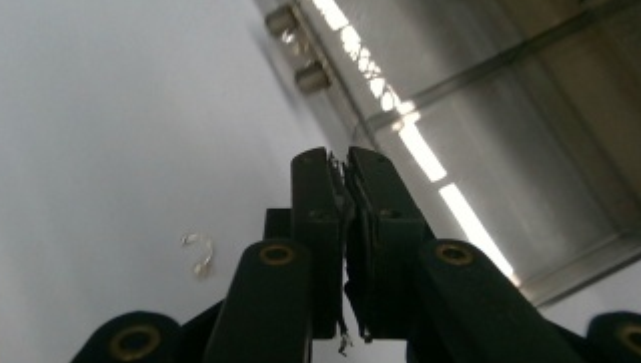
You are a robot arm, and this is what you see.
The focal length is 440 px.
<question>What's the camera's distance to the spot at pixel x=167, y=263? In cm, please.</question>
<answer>15.6 centimetres</answer>
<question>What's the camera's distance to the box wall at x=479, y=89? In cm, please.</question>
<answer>16.8 centimetres</answer>
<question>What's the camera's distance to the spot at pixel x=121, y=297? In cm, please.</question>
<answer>15.4 centimetres</answer>
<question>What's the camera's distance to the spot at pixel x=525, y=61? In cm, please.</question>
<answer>16.9 centimetres</answer>
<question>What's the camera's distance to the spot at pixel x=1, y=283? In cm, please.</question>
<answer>15.4 centimetres</answer>
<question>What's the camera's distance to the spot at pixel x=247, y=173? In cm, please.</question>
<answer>16.1 centimetres</answer>
